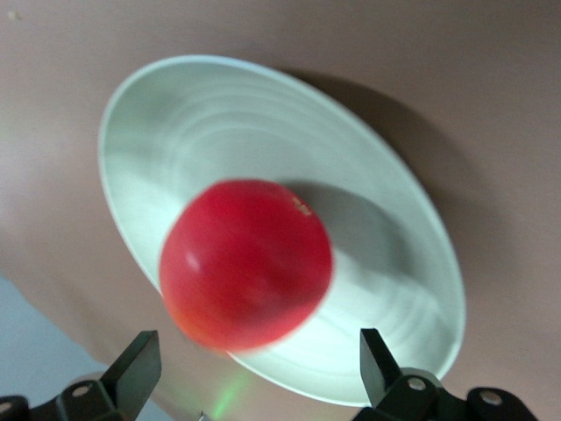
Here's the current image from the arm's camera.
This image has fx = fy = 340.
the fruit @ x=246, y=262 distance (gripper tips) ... 5.2 centimeters
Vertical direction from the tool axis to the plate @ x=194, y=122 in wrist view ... Up
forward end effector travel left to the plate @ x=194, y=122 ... 3.0 centimeters
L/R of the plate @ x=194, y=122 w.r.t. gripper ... Left
